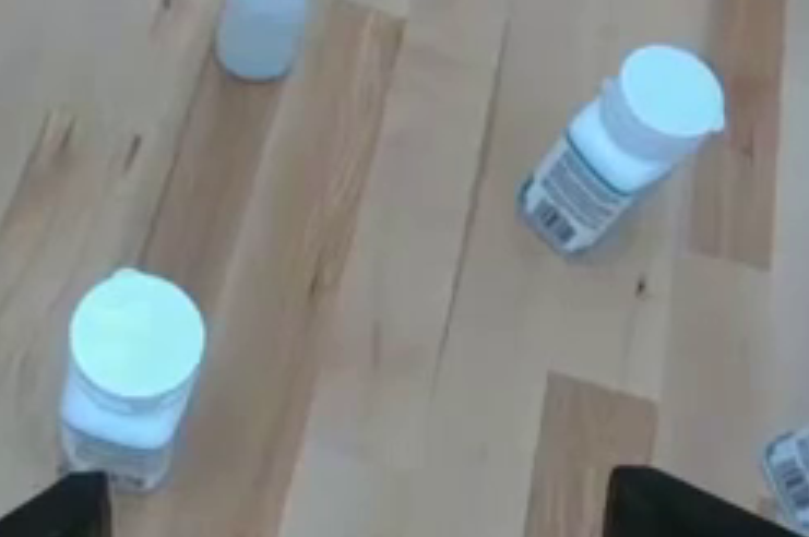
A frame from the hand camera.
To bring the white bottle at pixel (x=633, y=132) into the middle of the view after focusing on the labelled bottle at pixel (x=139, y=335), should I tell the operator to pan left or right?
Right
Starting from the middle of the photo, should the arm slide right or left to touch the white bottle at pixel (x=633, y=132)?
Right
